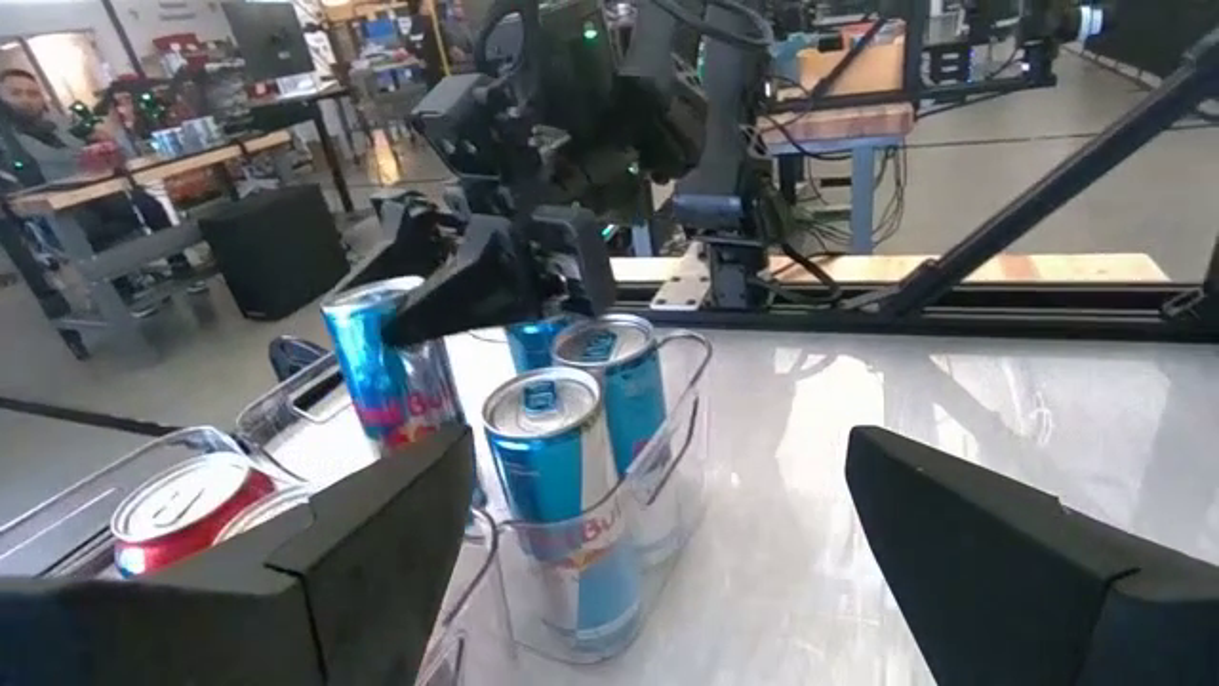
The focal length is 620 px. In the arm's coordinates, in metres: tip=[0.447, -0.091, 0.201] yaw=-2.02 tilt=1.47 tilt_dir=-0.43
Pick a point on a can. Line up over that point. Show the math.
Can: at (391, 372)
Where the gripper would land: below the image
Error right in the image: about -0.130 m
Error up in the image: about 0.176 m
Image right, in the arm's axes = (cos(yaw), sin(yaw)) = (cos(-2.02), sin(-2.02)) = (-0.434, -0.901)
Image up, in the arm's axes = (-sin(yaw), cos(yaw)) = (0.901, -0.434)
Move = error right * image right + error up * image up = -0.130 * (-0.434, -0.901) + 0.176 * (0.901, -0.434) = (0.215, 0.041) m
Target = tip + move = (0.447, -0.091) + (0.215, 0.041) = (0.662, -0.050) m
Length of the move = sqrt(0.215^2 + 0.041^2) = 0.219 m
Lined up already (within 0.02 m)? 0.219 >= 0.02, so no
